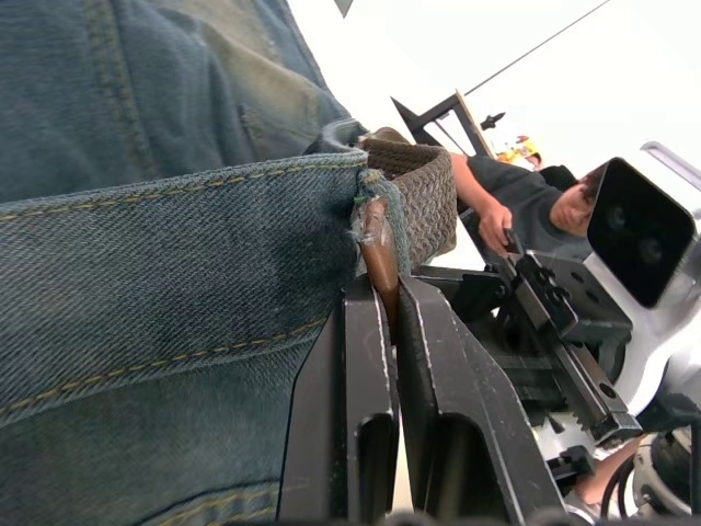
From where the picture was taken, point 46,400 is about 9.1 centimeters away.
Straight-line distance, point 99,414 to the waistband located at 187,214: 5.0 centimeters.
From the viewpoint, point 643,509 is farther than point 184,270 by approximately 18.8 centimeters.
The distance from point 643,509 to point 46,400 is 35.2 centimeters.
